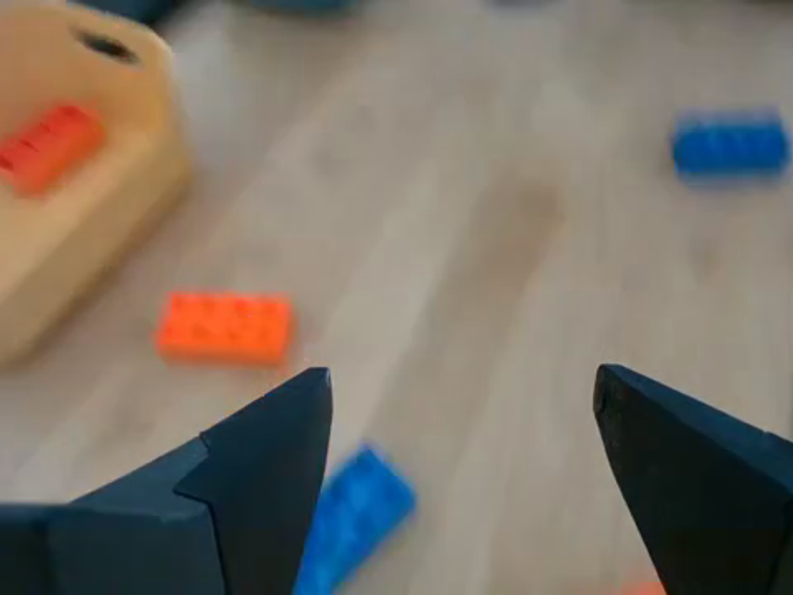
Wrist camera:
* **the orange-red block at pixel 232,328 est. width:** 0.03m
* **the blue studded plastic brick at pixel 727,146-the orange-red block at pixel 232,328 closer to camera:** the orange-red block
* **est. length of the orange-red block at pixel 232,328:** 0.07m
